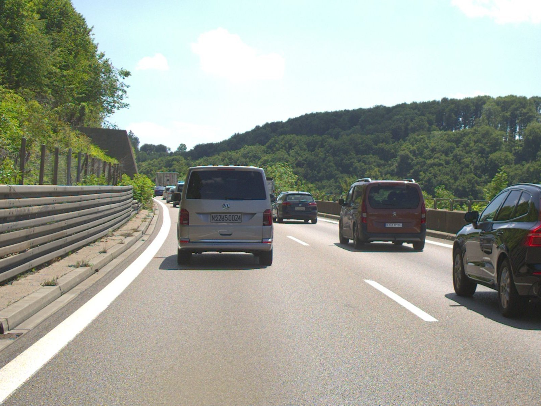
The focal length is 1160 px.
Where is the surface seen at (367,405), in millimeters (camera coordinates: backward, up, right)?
(-8243, -1429, 691)

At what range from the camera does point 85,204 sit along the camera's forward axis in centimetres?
2318

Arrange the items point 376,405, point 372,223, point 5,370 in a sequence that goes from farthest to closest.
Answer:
point 372,223 > point 5,370 > point 376,405

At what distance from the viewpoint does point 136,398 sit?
835cm

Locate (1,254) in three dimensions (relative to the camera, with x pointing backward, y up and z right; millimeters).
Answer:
(-14877, -652, -3444)

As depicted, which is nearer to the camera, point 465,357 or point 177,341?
point 465,357

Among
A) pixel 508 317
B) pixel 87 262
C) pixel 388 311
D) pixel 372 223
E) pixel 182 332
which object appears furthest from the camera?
pixel 372 223

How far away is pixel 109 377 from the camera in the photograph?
9.30 m

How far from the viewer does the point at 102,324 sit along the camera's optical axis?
12.8m

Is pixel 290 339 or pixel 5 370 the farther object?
pixel 290 339

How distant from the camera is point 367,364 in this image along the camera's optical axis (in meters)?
10.1

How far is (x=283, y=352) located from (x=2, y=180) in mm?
6438

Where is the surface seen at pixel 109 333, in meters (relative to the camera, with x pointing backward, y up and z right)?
(-12.15, -1.36, -1.69)

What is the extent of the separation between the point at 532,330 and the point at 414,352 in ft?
8.10

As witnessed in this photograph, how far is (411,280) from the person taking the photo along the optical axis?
778 inches

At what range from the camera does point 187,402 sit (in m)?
8.23

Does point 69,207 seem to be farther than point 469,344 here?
Yes

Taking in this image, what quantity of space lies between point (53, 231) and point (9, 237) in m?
3.57

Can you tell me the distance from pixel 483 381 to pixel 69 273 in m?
10.5

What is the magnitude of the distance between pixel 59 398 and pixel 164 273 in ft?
39.4

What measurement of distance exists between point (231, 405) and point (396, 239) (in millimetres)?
20792

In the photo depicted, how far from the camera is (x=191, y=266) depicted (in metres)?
22.1

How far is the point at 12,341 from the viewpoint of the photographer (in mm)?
11585
